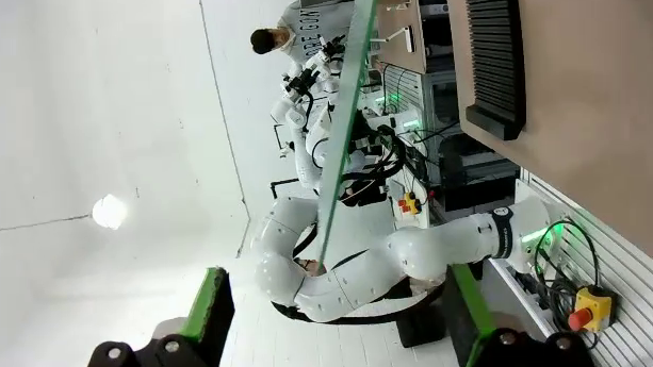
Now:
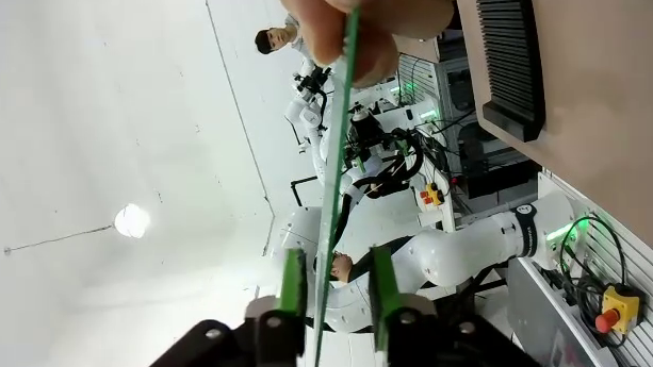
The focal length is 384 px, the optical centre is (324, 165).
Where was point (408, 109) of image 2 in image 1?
[392, 117]
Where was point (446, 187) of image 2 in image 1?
[424, 196]
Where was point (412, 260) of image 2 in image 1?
[390, 253]
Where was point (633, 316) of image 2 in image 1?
[605, 316]
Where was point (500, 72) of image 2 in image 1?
[484, 76]
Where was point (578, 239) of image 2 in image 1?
[553, 244]
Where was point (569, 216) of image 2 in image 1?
[545, 221]
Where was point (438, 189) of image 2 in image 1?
[416, 198]
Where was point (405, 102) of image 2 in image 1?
[389, 112]
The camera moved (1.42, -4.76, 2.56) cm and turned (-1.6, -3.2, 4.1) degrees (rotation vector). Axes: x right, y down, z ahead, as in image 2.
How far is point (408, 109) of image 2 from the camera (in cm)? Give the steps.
Same point in image 1: (392, 117)
Lens distortion: small
Corrected for the turn = (392, 117) rotated by (1.6, 3.2, -4.1) degrees = (411, 100)
Parallax in y = 100 − 109 = -9 px, too small to triangulate
Estimated depth ≈ 189.3 cm
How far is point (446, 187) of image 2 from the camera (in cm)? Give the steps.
Same point in image 1: (424, 196)
Lens distortion: small
Corrected for the turn = (424, 196) rotated by (1.6, 3.2, -4.1) degrees = (449, 178)
Parallax in y = 178 − 187 = -9 px, too small to triangulate
Estimated depth ≈ 197.2 cm
